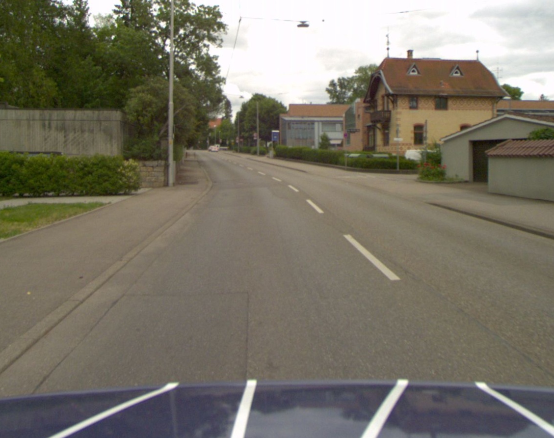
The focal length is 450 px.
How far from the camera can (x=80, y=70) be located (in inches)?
1283

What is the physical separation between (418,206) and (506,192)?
10.4 ft

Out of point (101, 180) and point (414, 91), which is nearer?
point (101, 180)

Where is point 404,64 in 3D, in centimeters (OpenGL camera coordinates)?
(1335, 1638, -4618)

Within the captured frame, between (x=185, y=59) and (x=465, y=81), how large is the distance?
29.1 metres

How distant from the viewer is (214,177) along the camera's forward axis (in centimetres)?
2749

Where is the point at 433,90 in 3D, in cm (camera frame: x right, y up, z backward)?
(1562, 1310, -4459)

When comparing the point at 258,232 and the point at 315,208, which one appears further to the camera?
the point at 315,208

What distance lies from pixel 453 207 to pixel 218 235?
775cm

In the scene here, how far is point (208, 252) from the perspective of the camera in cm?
788

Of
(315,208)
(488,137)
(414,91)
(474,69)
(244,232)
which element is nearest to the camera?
(244,232)

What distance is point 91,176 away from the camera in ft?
52.4

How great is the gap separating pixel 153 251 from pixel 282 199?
873 cm

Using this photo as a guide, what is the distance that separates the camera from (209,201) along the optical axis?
1587 cm

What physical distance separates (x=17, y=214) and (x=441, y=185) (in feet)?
59.7

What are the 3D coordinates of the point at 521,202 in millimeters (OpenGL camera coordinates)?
(7512, 605, -14323)

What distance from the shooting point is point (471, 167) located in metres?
22.3

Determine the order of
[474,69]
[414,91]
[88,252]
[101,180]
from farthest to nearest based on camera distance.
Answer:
1. [474,69]
2. [414,91]
3. [101,180]
4. [88,252]

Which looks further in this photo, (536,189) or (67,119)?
(67,119)

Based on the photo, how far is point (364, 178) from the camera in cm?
2755

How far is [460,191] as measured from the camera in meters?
19.1

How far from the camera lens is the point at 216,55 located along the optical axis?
3878cm

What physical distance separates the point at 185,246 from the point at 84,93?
122 ft
